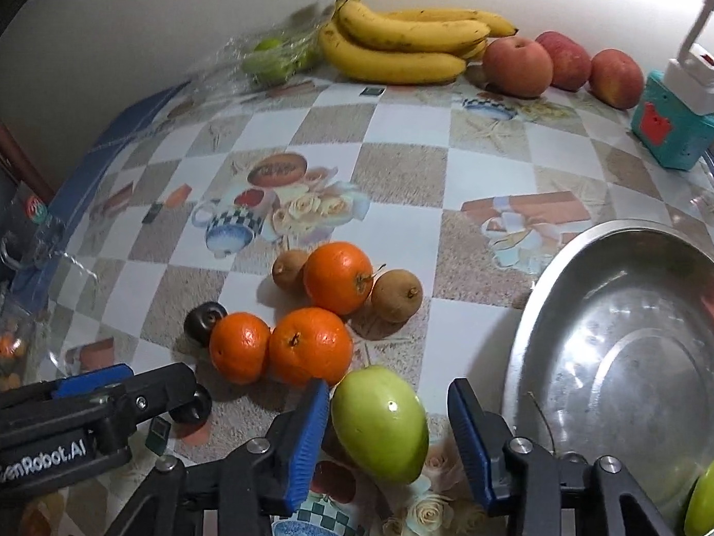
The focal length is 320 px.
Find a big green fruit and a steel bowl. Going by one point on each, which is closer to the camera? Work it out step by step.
Big green fruit: pixel (382, 423), depth ≈ 11.4 cm
Steel bowl: pixel (541, 343), depth ≈ 13.6 cm
Compare the depths: 11.4 < 13.6
Closer: big green fruit
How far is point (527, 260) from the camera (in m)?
0.174
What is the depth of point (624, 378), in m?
0.140
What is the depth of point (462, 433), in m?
0.089
